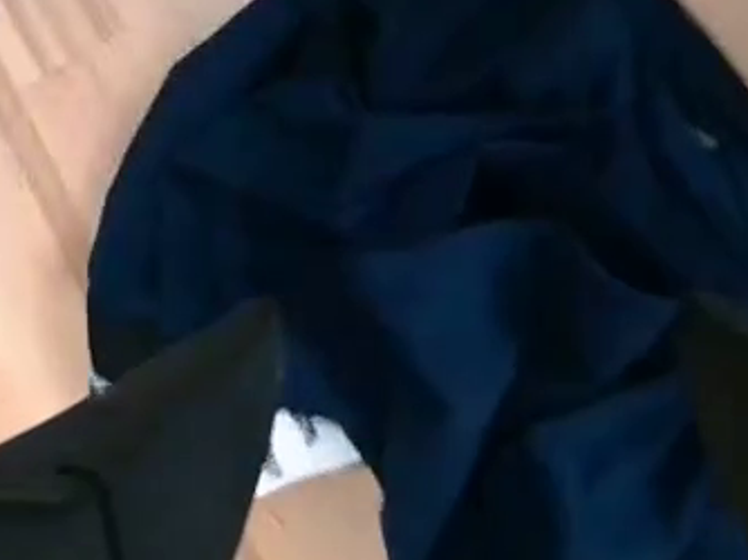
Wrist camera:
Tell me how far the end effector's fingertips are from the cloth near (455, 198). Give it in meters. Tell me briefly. Right now, the cloth near (455, 198) is 0.050 meters from the gripper tips.
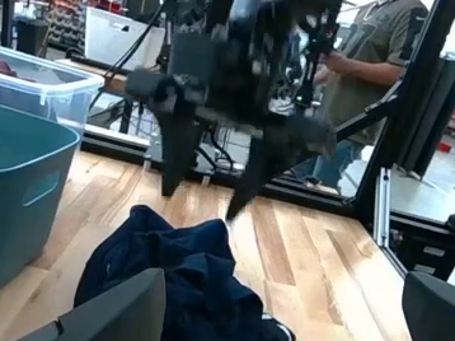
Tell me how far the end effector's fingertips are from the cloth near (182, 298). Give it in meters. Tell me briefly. Right now, the cloth near (182, 298) is 0.265 meters from the gripper tips.
